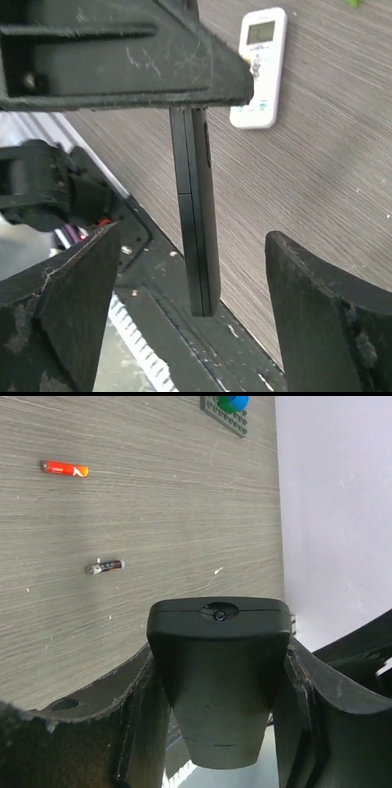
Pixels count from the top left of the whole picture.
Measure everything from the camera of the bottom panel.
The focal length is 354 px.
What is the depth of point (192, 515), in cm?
50.7
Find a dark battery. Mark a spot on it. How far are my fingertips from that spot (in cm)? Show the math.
Where the fingertips would meet: pixel (225, 636), depth ≈ 14.9 cm
Dark battery: pixel (104, 567), depth ≈ 36.6 cm
Ahead = object depth − fingertip depth = 36.6 − 14.9 = 21.7 cm
Right of the fingertips ≈ -13.1 cm
Down from the fingertips ≈ -4.5 cm
Total distance = √(ahead² + right² + down²) = √(21.7² + (-13.1)² + (-4.5)²) = 25.7 cm
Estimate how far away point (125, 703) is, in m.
0.077
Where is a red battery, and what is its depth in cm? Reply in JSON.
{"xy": [64, 469], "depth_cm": 32.2}
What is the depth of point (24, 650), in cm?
30.1
